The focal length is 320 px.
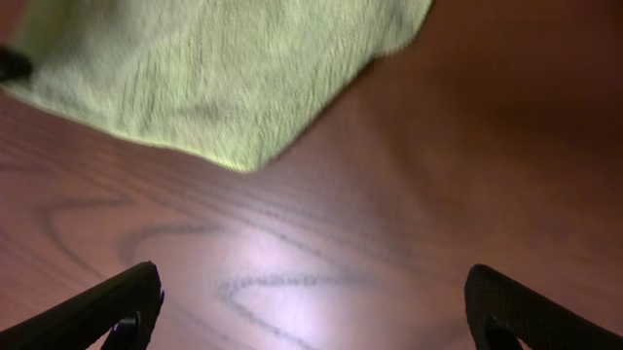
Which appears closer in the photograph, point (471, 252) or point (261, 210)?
point (471, 252)

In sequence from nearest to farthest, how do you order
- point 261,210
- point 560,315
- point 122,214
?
point 560,315 < point 261,210 < point 122,214

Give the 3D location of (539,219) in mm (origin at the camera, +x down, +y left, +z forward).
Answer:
(25, -127, 172)

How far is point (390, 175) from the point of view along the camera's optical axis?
194 mm

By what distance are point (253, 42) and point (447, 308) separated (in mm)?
210

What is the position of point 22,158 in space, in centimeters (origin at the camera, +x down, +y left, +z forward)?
(-1.3, 26.1, 28.5)

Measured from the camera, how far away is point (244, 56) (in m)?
0.217

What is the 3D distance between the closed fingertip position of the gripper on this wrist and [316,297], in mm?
125

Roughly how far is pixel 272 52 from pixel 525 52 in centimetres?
14.9

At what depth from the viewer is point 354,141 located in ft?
0.654

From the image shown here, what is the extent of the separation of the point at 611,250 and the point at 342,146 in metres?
0.153

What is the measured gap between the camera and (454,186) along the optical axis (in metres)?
0.184

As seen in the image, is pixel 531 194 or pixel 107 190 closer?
pixel 531 194

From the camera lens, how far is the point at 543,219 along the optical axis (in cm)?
17.2

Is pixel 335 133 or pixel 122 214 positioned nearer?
pixel 335 133

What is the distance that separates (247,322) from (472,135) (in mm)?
194

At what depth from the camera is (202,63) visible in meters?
0.226

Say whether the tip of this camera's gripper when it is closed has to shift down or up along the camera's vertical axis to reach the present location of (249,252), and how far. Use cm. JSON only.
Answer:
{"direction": "down", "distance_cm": 2.1}

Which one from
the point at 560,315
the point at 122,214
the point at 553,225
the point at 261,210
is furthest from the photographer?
the point at 122,214

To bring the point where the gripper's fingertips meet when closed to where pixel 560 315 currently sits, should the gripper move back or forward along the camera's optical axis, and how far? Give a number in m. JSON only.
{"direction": "back", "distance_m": 0.031}

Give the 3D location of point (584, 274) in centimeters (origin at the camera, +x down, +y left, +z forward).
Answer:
(5.4, -14.8, 16.7)

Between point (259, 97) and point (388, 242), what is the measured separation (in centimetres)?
12.7

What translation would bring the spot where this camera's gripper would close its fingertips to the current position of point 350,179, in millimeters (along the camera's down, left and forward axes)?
(-31, -27, 106)

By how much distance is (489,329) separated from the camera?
0.269ft

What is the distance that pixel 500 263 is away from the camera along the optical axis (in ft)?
0.586

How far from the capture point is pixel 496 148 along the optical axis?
6.97 inches

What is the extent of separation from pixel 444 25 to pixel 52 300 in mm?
383
